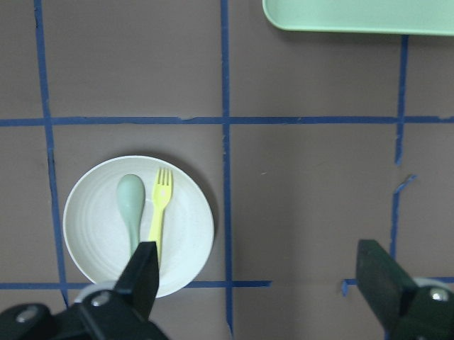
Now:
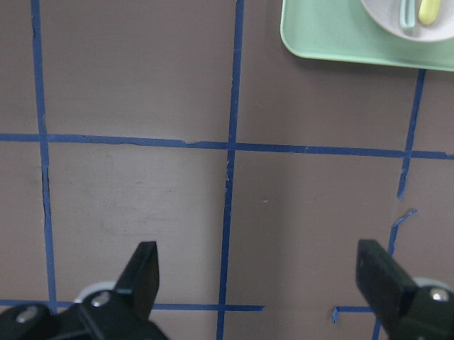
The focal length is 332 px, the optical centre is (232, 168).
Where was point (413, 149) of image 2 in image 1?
[405, 114]
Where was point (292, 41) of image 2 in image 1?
[275, 15]
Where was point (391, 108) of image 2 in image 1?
[379, 74]
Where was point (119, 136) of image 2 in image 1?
[118, 116]
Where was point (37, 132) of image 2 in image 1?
[42, 116]
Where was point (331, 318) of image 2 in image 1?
[341, 291]
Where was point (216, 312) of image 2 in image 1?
[223, 288]
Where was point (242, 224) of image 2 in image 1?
[241, 198]
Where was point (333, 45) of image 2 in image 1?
[317, 17]
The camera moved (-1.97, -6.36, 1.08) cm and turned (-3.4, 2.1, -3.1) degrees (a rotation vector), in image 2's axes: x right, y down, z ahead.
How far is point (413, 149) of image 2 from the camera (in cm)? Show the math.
Same point in image 1: (405, 114)
Lens distortion: small
Corrected for the turn = (405, 114) rotated by (3.4, -2.1, 3.1) degrees = (395, 104)
Parallax in y = 104 - 149 = -45 px
Pixels from centre = 104 - 168 = -64 px
Depth = (focal length * move down - pixels from centre * move ahead) / parallax = (332 * (-6.36) - (-64) * 1.08) / (-45) = (-2111.52 - (-69.12)) / (-45) = -2042.4 / (-45) = 45.4 cm
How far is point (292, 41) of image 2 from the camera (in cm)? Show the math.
Same point in image 1: (275, 15)
Lens distortion: small
Corrected for the turn = (275, 15) rotated by (3.4, -2.1, 3.1) degrees = (273, -6)
Parallax in y = -6 - 41 = -47 px
Pixels from centre = -6 - 168 = -174 px
Depth = (focal length * move down - pixels from centre * move ahead) / parallax = (332 * (-6.36) - (-174) * 1.08) / (-47) = (-2111.52 - (-187.92)) / (-47) = -1923.6 / (-47) = 40.9 cm
